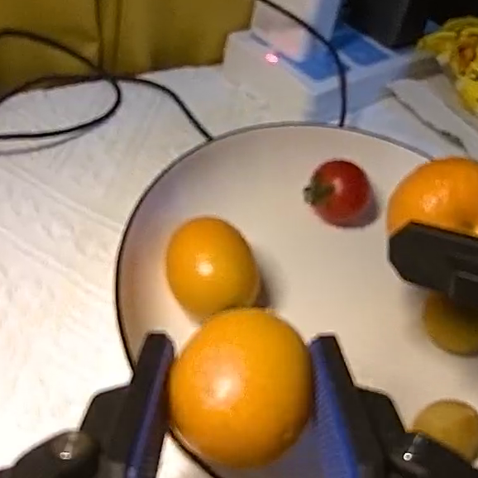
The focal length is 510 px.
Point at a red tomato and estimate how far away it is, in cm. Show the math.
Pixel: (340, 188)
Edges: (316, 168), (362, 214)
Size in pixels = sqrt((362 - 316)^2 + (214 - 168)^2) = 65 px
Physical size: about 2.9 cm
Depth = focal length * physical size / size in pixels = 510 * 2.9 / 65 = 22.8 cm
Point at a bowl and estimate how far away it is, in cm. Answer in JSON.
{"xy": [331, 278], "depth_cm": 20.4}
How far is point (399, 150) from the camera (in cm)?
23.4
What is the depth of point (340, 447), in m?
0.083
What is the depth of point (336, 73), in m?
0.275
